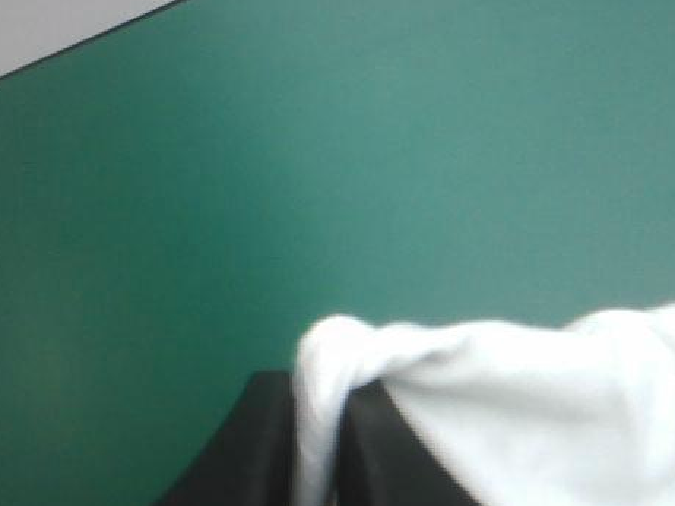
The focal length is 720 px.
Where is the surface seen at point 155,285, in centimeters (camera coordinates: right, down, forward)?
(-5.5, 1.0, 21.8)

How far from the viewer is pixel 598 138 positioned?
206mm

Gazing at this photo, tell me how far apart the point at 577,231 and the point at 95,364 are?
0.467 ft

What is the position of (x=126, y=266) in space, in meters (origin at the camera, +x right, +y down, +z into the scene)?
(-0.065, 0.004, 0.222)

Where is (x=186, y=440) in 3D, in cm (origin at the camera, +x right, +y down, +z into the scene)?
(-4.2, 5.2, 20.0)

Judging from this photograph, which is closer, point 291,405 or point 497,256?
point 291,405

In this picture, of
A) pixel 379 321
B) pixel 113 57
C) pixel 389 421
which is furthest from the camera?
pixel 113 57

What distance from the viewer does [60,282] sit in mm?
225

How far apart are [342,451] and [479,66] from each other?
15.0 centimetres

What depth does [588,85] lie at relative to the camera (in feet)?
0.695

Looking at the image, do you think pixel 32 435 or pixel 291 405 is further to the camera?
pixel 32 435

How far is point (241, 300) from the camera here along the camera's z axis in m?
0.211

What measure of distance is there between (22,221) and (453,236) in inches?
5.51

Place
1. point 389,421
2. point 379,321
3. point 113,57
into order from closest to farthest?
point 389,421 < point 379,321 < point 113,57

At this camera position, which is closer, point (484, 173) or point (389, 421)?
point (389, 421)

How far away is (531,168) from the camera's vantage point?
20.7cm

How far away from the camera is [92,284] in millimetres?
222

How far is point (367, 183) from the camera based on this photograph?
0.215 metres

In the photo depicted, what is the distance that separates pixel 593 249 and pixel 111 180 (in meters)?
0.149

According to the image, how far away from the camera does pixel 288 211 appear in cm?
21.7

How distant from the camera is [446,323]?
196 mm

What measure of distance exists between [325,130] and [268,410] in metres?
0.137

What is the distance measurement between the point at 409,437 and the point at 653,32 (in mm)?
169
